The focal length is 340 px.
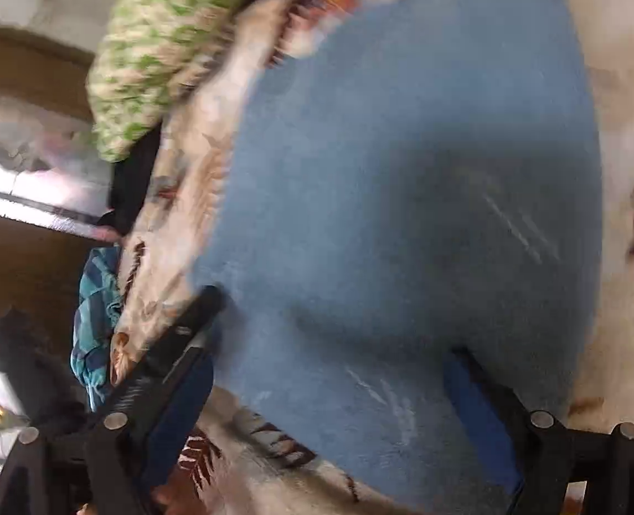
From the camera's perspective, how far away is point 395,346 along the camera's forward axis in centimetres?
15.8

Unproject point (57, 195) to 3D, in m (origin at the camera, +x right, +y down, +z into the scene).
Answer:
(-0.821, -0.195, 0.834)

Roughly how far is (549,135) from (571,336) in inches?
3.55

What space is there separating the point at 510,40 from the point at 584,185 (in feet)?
0.321

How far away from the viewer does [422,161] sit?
0.548ft

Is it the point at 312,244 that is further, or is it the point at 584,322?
the point at 312,244

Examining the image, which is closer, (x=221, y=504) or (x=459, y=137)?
(x=459, y=137)

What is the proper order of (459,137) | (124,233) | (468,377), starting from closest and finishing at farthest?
(468,377), (459,137), (124,233)

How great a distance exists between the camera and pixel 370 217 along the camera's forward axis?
0.598ft

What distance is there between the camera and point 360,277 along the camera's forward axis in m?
0.178

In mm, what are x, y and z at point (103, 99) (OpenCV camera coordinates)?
(-354, -258, 436)

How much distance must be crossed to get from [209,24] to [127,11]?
0.159 meters

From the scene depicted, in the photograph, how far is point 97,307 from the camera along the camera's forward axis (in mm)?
558

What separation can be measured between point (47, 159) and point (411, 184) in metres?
1.131

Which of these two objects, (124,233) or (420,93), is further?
(124,233)

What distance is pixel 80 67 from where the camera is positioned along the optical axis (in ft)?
2.616

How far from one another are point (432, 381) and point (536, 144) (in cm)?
12.0

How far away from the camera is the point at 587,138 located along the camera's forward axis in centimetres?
11.0

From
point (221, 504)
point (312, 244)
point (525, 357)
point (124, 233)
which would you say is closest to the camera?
point (525, 357)

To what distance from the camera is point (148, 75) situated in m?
0.390

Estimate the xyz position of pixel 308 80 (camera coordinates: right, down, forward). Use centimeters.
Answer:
(-0.7, -14.0, 24.5)

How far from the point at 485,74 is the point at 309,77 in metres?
0.143

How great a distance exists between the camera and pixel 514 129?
13.5 cm
